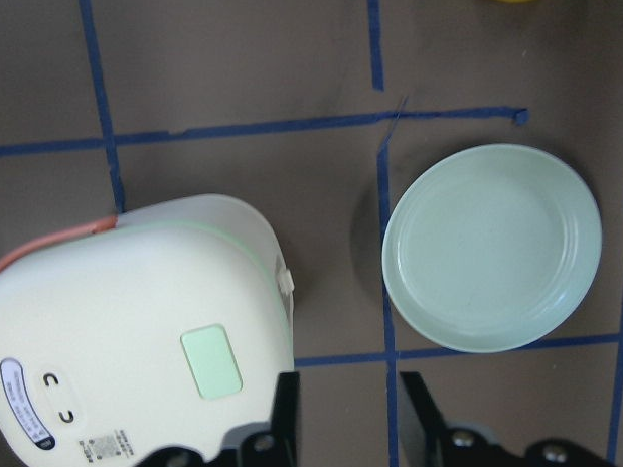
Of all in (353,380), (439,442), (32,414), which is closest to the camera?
(439,442)

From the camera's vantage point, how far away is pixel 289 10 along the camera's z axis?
38.8 cm

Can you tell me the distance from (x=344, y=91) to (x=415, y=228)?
0.454 feet

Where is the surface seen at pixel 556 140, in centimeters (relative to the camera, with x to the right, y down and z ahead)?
(22.1, -8.4, 41.5)

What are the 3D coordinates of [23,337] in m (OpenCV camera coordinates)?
(-0.161, 0.058, 0.262)

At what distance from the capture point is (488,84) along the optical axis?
403mm

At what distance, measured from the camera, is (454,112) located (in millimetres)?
410

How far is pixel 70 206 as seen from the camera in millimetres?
433

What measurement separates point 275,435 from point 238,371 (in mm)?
161

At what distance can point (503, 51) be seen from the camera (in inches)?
15.59

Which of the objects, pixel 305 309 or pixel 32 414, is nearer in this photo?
pixel 32 414

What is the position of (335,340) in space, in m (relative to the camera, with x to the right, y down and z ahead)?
(0.024, 0.108, 0.467)

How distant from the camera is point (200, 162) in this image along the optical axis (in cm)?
42.2

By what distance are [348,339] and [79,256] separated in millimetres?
279

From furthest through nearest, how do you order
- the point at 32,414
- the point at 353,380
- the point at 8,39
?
the point at 353,380, the point at 8,39, the point at 32,414

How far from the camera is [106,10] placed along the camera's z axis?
1.277 ft

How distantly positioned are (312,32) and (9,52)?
260mm

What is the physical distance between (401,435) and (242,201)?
29.2 cm

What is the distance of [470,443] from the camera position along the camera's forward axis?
111mm

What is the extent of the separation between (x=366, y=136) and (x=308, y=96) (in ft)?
0.20

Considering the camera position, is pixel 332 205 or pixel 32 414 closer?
pixel 32 414

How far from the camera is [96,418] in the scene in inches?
10.87

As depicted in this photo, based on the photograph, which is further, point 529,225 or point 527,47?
point 529,225
